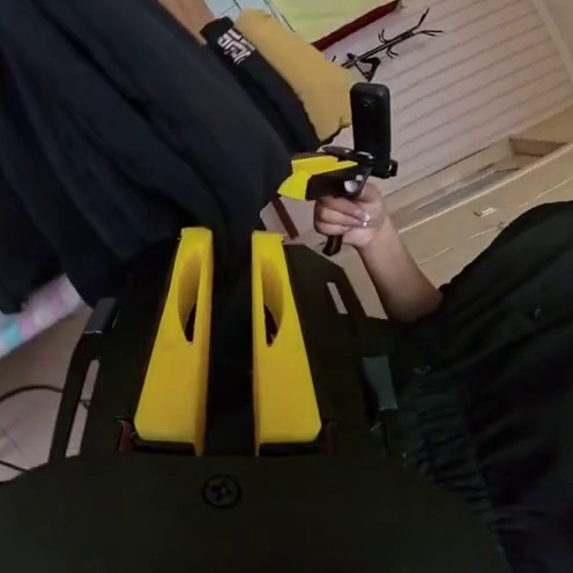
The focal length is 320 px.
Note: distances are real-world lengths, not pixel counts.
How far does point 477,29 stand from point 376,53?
42.48 inches

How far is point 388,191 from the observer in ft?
10.085

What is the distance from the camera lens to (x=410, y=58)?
2.394 metres

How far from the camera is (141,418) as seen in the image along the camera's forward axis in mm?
63

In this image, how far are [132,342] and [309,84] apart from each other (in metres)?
0.788

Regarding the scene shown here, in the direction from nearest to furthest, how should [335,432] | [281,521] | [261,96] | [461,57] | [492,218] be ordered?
[281,521], [335,432], [261,96], [492,218], [461,57]

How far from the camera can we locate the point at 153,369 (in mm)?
73

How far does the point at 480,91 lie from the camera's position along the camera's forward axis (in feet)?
8.117

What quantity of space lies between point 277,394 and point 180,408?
0.022 m

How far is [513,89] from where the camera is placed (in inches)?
94.70

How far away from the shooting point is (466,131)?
2.695 metres

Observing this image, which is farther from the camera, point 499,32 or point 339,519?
point 499,32

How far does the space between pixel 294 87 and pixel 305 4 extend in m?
2.150

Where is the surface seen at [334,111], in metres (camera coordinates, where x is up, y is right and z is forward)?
(0.427, 0.131, 0.737)

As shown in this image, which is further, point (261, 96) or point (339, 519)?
point (261, 96)

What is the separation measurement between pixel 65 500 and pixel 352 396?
63 millimetres

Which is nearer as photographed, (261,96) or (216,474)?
(216,474)

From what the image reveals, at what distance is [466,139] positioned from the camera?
2.737m

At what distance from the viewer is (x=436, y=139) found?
9.119 feet

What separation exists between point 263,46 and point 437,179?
9.257ft

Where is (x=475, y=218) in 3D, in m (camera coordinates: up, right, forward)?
(0.369, 1.156, 1.797)

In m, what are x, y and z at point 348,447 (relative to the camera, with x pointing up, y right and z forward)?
(-0.034, 0.014, 0.066)

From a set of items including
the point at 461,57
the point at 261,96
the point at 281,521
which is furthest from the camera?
the point at 461,57
